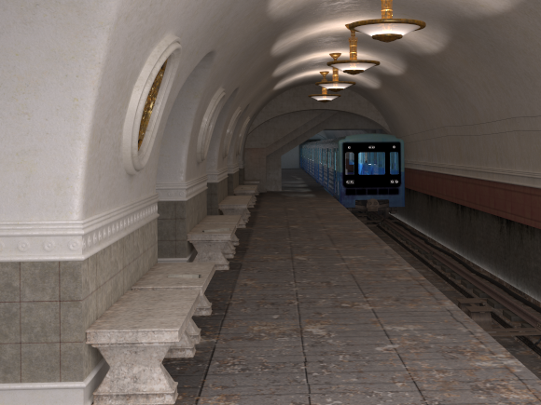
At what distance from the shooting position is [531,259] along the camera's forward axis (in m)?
14.4

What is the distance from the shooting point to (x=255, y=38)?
1219 cm

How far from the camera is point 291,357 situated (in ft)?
22.1

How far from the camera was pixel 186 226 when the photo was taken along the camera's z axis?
1146 cm

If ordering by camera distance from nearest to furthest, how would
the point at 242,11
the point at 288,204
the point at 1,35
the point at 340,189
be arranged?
the point at 1,35 < the point at 242,11 < the point at 288,204 < the point at 340,189

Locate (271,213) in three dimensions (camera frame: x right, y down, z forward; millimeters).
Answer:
(43, 281, 21295)

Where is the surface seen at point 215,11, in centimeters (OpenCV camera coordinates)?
(-54, -189, 809)

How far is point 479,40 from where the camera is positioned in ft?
42.8

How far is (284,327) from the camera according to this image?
309 inches

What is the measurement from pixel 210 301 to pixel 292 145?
23378 mm

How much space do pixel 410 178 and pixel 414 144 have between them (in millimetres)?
1637

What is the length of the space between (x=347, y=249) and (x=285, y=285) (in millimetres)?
3658

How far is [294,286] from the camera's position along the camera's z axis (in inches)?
399

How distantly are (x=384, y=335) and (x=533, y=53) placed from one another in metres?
5.95

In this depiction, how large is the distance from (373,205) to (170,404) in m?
21.7

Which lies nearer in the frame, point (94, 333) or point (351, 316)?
point (94, 333)

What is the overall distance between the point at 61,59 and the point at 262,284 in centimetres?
564

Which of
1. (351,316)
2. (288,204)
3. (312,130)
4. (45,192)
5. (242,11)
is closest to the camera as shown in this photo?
(45,192)

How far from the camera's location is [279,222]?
18634 mm

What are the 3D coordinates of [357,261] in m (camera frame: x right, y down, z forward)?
(1.29, 0.86, 12.22)

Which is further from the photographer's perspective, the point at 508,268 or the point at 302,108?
the point at 302,108

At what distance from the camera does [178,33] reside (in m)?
7.14

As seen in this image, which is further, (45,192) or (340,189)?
(340,189)
